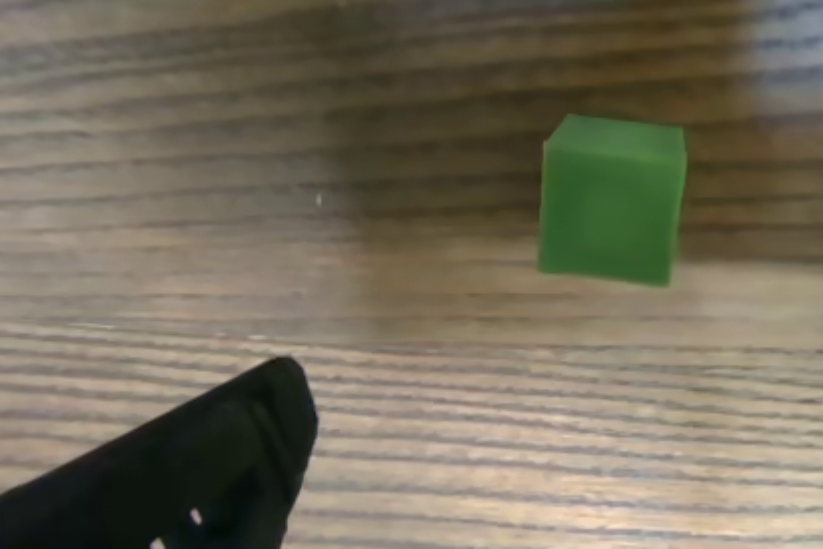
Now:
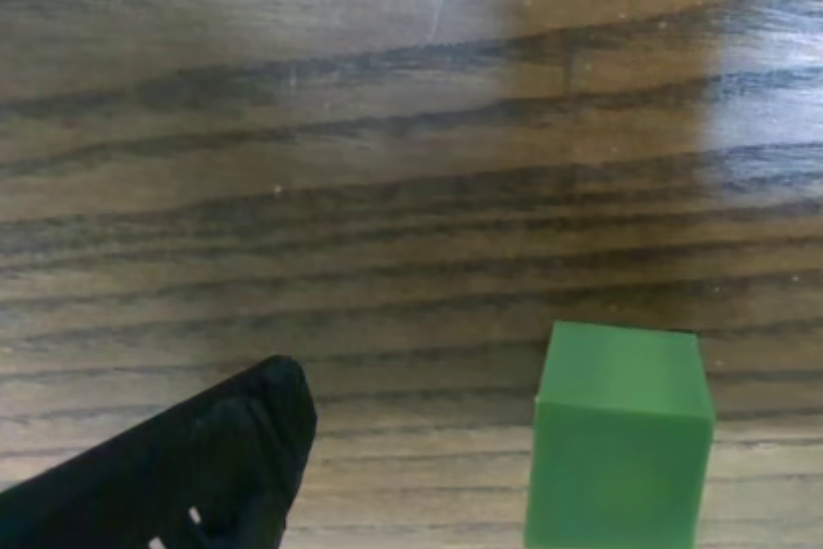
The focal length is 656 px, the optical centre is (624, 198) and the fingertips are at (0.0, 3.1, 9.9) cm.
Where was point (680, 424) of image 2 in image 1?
[656, 170]
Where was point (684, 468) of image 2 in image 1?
[659, 207]
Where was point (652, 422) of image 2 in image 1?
[635, 166]
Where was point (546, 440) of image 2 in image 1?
[552, 181]
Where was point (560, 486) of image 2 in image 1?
[563, 219]
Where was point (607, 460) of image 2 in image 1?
[600, 199]
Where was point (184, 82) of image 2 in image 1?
out of view
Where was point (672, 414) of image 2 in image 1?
[650, 162]
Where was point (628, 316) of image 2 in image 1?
[627, 110]
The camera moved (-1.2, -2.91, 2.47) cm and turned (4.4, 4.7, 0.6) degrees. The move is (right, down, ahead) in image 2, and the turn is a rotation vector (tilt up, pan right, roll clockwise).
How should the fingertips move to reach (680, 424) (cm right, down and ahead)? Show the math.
In image 1: (656, 170)
Lens distortion: small
Corrected for the turn = (656, 170) rotated by (-4.4, -4.7, -0.6) degrees = (602, 220)
Disparity in y = 220 - 424 = -204 px
Pixels from centre = 220 - 198 = 22 px
Depth = (focal length * move down - pixels from centre * move ahead) / disparity = (656 * (-2.91) - 22 * 2.47) / (-204) = (-1908.96 - 54.34) / (-204) = -1963.3 / (-204) = 9.6 cm
Right of the camera = (x - centre x) * depth / focal length = (680 - 624) * 9.6 / 656 = 0.8 cm
Down from the camera = (y - centre y) * depth / focal length = (424 - 198) * 9.6 / 656 = 3.3 cm
From the fingertips = (right, down, depth) - fingertips = (0.8, 3.3, 9.6) - (0.0, 3.1, 9.9) = (0.8, 0.2, -0.3) cm
Between the fingers? yes
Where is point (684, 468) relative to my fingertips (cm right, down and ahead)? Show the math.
In image 1: (659, 207)
Lens distortion: small
Corrected for the turn = (659, 207) rotated by (-4.4, -4.7, -0.6) degrees = (606, 257)
Disparity in y = 257 - 468 = -211 px
Pixels from centre = 257 - 198 = 59 px
Depth = (focal length * move down - pixels from centre * move ahead) / disparity = (656 * (-2.91) - 59 * 2.47) / (-211) = (-1908.96 - 145.73) / (-211) = -2054.69 / (-211) = 9.7 cm
Right of the camera = (x - centre x) * depth / focal length = (684 - 624) * 9.7 / 656 = 0.9 cm
Down from the camera = (y - centre y) * depth / focal length = (468 - 198) * 9.7 / 656 = 4.0 cm
From the fingertips = (right, down, depth) - fingertips = (0.9, 4.0, 9.7) - (0.0, 3.1, 9.9) = (0.9, 0.9, -0.2) cm
Between the fingers? yes
